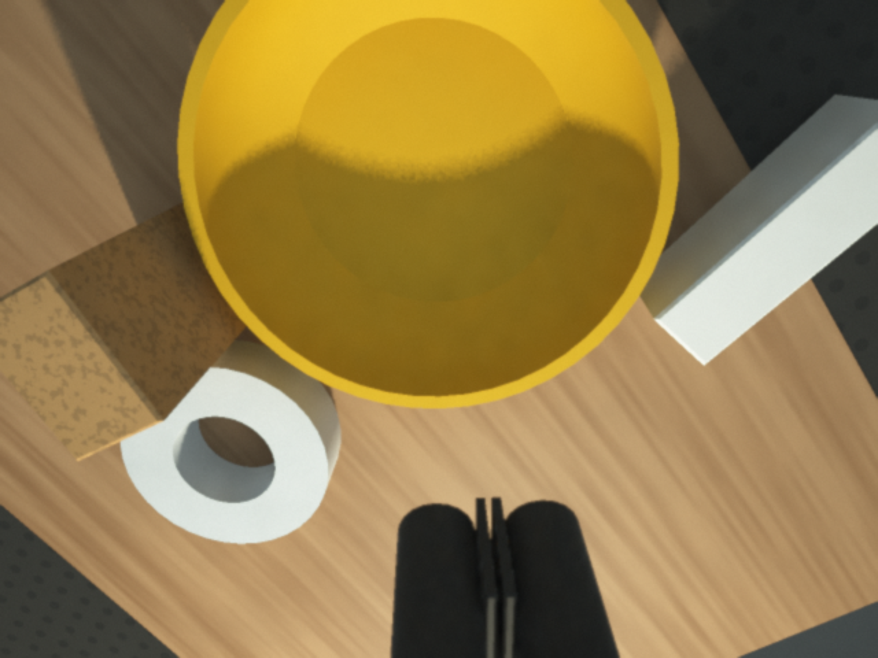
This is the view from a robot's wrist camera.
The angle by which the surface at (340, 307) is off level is 45°.
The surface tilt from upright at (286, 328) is 6°.
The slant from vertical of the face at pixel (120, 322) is 0°.
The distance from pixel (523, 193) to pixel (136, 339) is 4 in.
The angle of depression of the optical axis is 66°.
